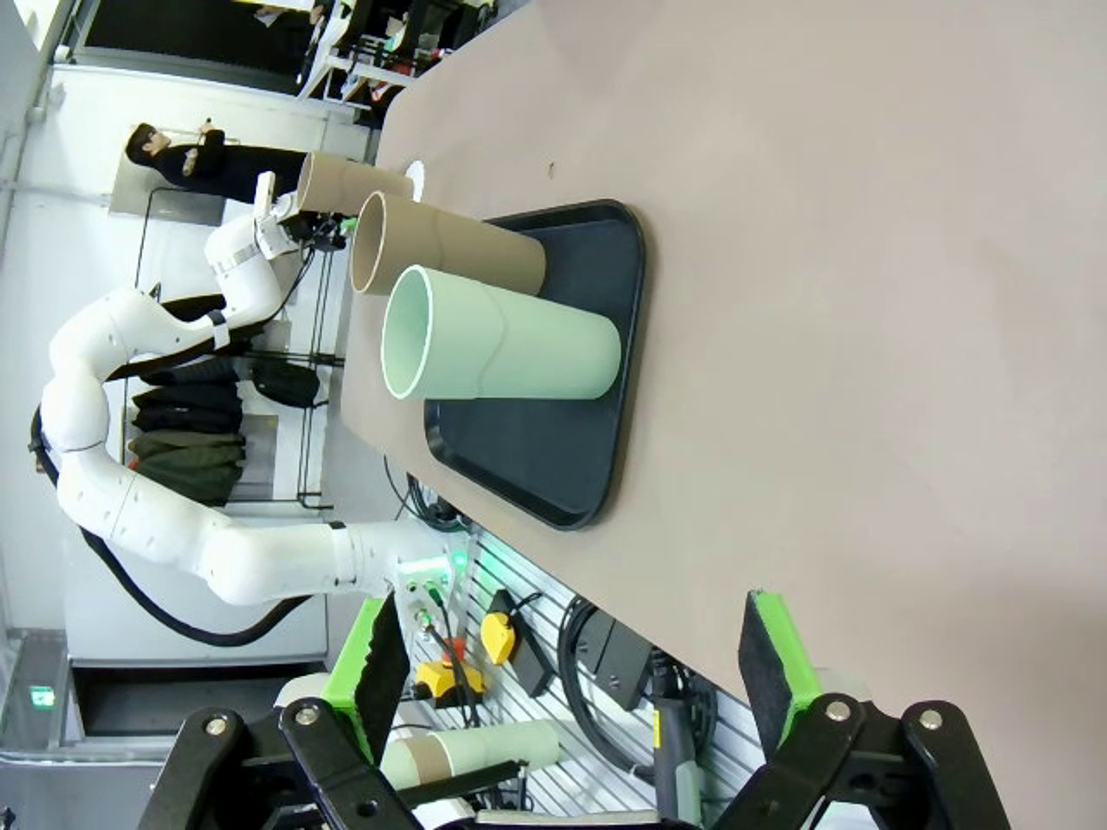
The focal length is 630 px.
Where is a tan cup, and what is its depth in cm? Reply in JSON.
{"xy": [402, 232], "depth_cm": 45.9}
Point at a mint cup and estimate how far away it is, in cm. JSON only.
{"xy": [462, 338], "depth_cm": 37.7}
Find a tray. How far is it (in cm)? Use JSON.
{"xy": [543, 453], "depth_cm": 54.5}
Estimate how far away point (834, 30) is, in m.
0.305
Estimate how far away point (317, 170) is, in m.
0.743
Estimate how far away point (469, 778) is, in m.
0.642
